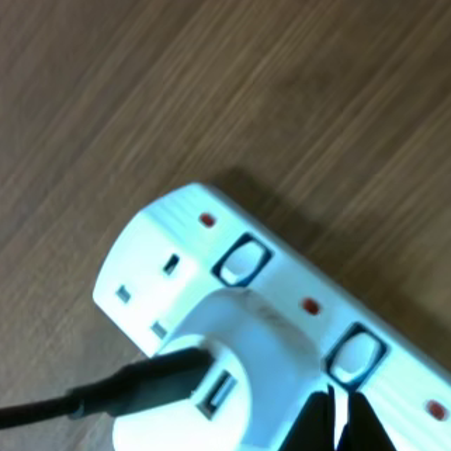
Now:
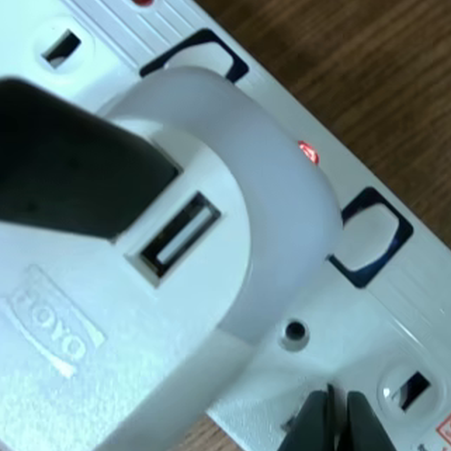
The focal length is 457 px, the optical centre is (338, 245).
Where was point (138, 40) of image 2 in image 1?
[209, 250]
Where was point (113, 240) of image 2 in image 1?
[189, 398]
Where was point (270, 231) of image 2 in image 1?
[263, 385]
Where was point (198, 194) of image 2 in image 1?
[224, 370]
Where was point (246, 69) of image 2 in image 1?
[272, 254]
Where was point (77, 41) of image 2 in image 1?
[178, 258]
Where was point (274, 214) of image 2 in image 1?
[265, 375]
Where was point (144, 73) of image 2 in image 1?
[212, 272]
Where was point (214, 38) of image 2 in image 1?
[251, 238]
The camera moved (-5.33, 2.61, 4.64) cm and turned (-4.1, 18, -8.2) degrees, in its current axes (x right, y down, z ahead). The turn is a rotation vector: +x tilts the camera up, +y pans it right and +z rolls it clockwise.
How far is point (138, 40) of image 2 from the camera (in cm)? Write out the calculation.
Same point in image 1: (209, 250)
Lens distortion: small
With the camera's turn undone = (209, 250) rotated by (4.1, -18, 8.2) degrees = (35, 182)
Disparity in y = 182 - 40 = 142 px
Pixels from centre = 182 - 245 = -63 px
Depth = (focal length * move down - pixels from centre * move ahead) / disparity = (457 * 2.61 - (-63) * 4.64) / 142 = (1192.77 - (-292.32)) / 142 = 1485.09 / 142 = 10.5 cm
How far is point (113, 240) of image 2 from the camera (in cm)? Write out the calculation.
Same point in image 1: (189, 398)
Lens distortion: small
With the camera's turn undone = (189, 398) rotated by (4.1, -18, 8.2) degrees = (-12, 349)
Disparity in x = -12 - 113 = -125 px
Pixels from centre = -12 - 338 = -350 px
Depth = (focal length * move right - pixels from centre * move ahead) / disparity = (457 * (-5.33) - (-350) * 4.64) / (-125) = (-2435.81 - (-1624)) / (-125) = -811.81 / (-125) = 6.5 cm
